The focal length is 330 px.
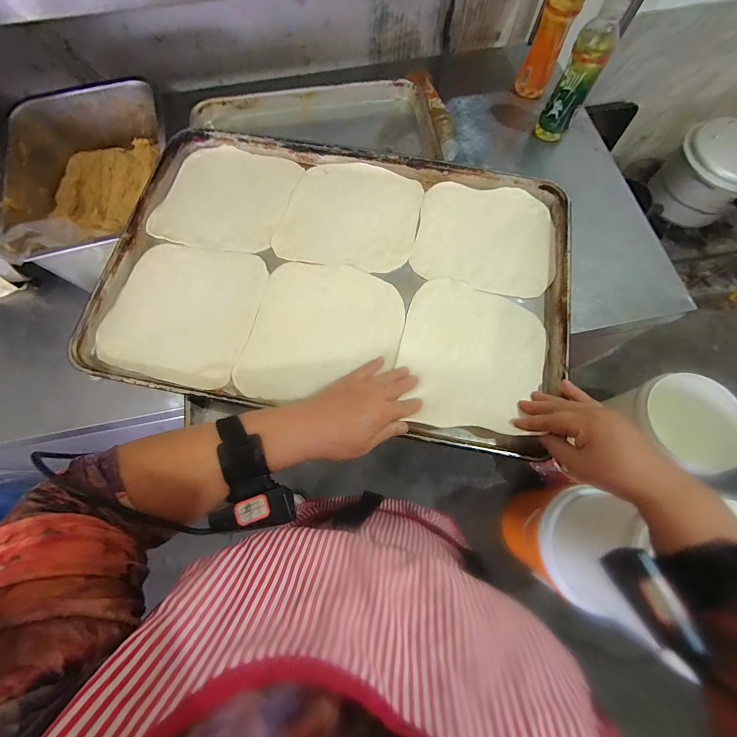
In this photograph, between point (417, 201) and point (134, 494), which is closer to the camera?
point (134, 494)

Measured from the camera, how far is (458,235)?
0.477 meters

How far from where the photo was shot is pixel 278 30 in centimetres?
75.6

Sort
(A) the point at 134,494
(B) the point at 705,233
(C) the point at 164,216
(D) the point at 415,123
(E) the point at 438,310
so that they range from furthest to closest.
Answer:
1. (B) the point at 705,233
2. (D) the point at 415,123
3. (C) the point at 164,216
4. (E) the point at 438,310
5. (A) the point at 134,494

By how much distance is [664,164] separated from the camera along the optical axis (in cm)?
113.0

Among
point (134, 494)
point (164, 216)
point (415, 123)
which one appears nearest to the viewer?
point (134, 494)

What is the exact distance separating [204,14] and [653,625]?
1.239m

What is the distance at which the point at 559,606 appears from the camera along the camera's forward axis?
3.655ft

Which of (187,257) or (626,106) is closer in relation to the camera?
(187,257)

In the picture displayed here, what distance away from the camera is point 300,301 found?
44.5 cm

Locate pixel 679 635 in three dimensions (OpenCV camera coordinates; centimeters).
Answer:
(23.0, 19.7, 24.3)

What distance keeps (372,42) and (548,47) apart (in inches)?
16.05

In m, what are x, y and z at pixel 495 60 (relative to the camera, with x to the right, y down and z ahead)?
(0.330, -0.799, 0.853)

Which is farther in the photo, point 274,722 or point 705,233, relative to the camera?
point 705,233

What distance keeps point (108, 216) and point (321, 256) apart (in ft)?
1.551

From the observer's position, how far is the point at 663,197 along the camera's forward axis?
1.143m

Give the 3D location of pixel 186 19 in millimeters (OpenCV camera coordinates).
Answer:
(-403, -774, 730)

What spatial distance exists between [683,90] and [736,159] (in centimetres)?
30.3

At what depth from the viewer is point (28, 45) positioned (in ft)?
2.173

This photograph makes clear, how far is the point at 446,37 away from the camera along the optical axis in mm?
823

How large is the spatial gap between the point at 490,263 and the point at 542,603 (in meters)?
1.269

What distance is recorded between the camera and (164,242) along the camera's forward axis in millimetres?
469

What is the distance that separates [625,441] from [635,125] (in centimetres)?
145.0
